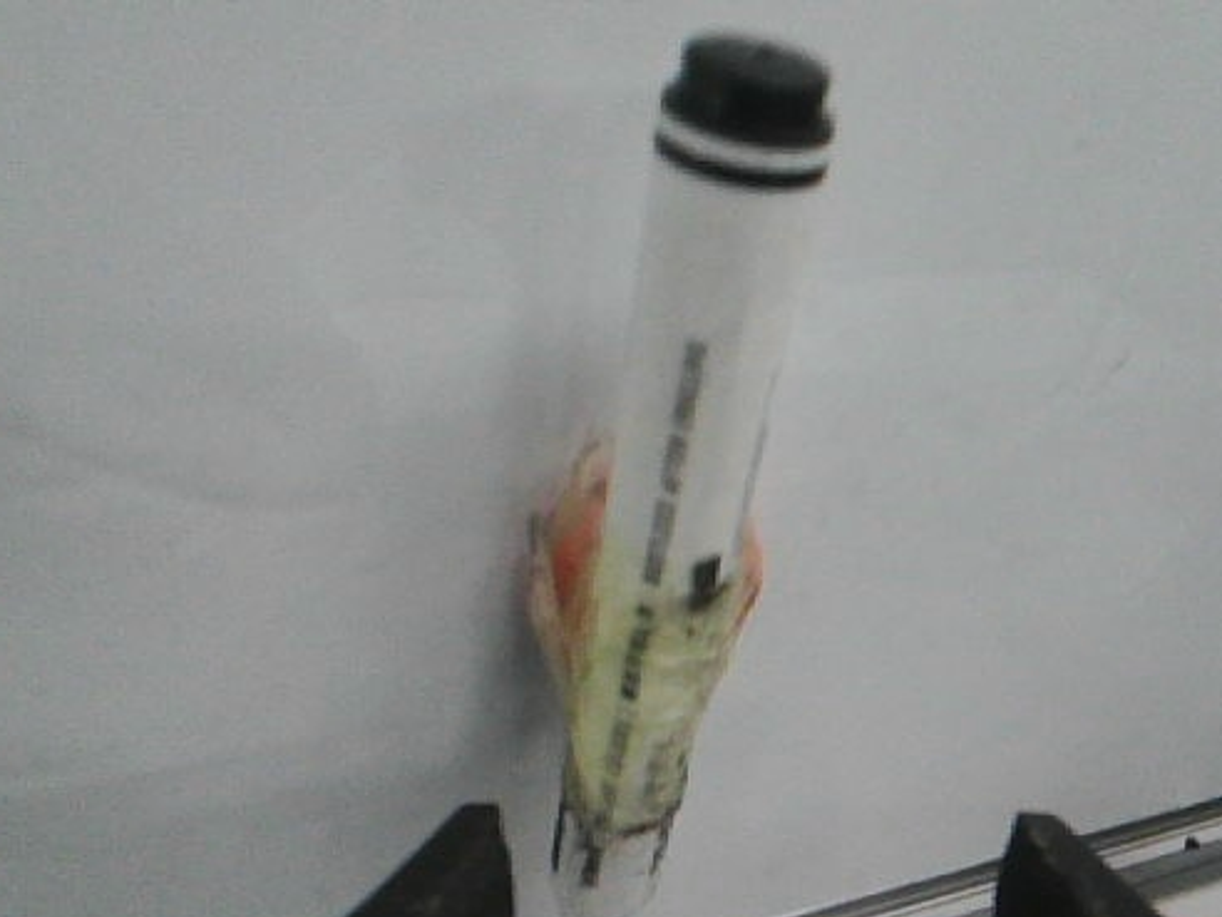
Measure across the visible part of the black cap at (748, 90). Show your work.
Actual span ≈ 1.3 cm
Endpoints: (680, 77), (823, 105)
Span in the image = sqrt((823 - 680)^2 + (105 - 77)^2) = 146 px
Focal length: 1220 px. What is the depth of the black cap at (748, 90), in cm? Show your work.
Distance from the camera = focal length * actual span / span in the image = 1220 * 1.3 / 146 = 10.9 cm
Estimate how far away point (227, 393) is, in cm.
12.7
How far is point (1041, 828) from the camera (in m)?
0.110
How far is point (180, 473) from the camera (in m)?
0.130
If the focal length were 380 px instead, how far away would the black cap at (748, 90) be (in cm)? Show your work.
Distance from the camera = focal length * actual span / span in the image = 380 * 1.3 / 146 = 3.4 cm
